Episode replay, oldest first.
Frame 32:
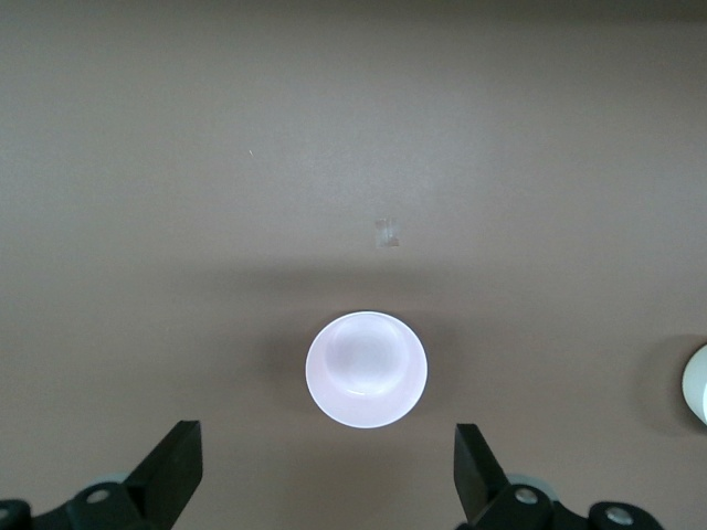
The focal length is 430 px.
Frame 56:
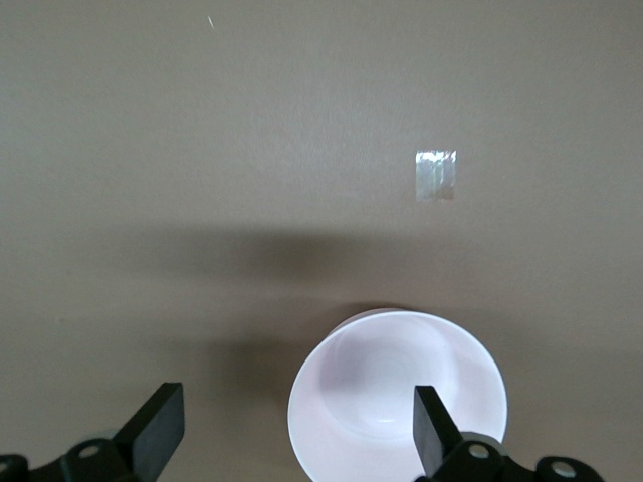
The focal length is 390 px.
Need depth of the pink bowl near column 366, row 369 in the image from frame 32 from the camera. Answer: 0.465 m.
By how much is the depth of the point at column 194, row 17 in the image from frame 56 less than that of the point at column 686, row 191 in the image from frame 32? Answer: 0.219 m.
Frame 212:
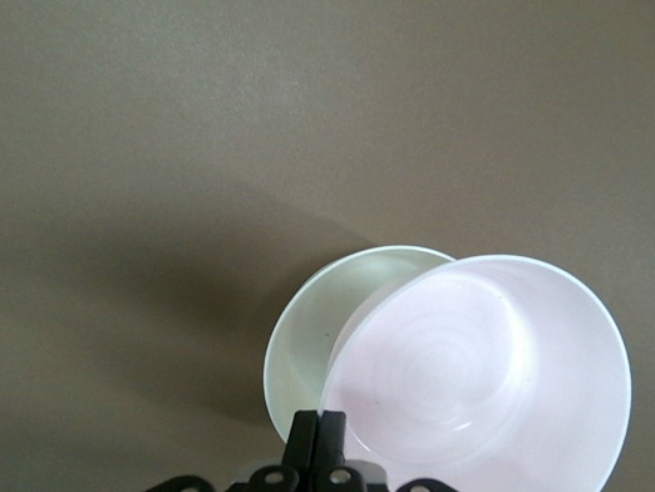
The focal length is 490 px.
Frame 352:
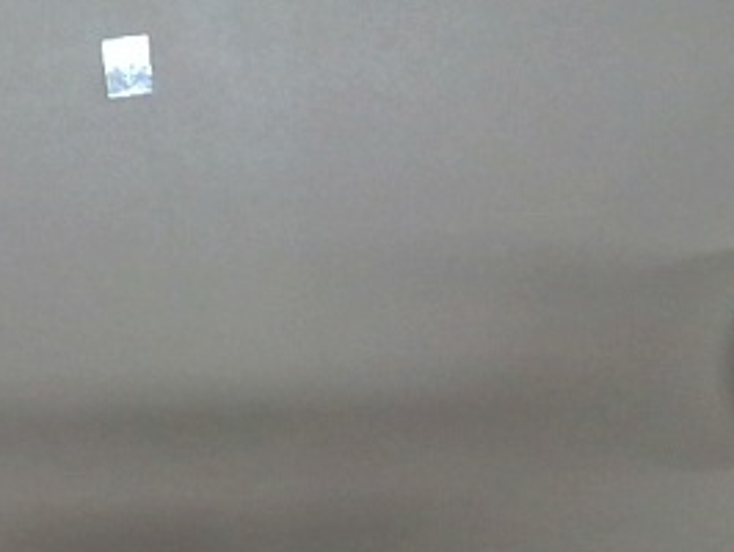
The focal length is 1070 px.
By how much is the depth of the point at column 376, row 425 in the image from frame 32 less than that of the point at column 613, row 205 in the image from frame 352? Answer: 0.171 m.
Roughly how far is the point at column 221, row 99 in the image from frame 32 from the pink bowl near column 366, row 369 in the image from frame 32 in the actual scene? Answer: 0.318 m.
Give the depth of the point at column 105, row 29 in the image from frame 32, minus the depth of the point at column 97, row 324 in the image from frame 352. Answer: -0.142 m.
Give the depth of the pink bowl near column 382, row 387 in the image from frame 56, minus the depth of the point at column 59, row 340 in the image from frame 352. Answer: -0.308 m.
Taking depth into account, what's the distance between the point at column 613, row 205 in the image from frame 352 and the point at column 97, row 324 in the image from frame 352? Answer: 0.285 m.
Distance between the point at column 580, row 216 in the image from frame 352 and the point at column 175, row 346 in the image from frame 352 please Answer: 0.229 m.
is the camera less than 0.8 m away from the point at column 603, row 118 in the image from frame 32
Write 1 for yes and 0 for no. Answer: 1
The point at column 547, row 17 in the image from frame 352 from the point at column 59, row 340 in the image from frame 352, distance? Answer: 0.312 m.
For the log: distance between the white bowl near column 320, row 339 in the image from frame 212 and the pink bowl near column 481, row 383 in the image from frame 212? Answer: 0.084 m.
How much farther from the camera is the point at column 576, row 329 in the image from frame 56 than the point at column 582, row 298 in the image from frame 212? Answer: 0.091 m.
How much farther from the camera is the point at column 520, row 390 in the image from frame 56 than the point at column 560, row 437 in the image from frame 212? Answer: 0.076 m.
